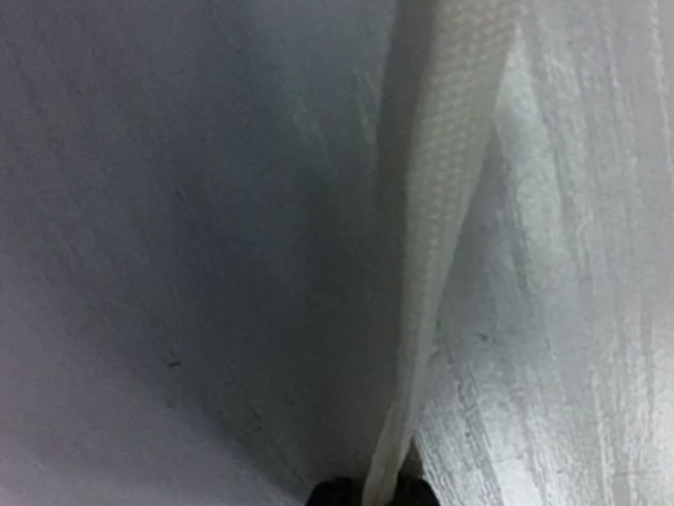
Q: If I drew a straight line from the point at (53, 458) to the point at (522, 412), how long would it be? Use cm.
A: Around 8.0 cm.
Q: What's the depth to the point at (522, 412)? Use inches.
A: Somewhere near 3.4 in.
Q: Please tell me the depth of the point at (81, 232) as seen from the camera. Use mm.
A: 68 mm or so.
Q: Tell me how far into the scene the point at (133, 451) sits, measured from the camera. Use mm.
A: Roughly 92 mm.
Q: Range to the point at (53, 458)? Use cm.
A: Close to 9.4 cm.
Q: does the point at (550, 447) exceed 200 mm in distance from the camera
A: no
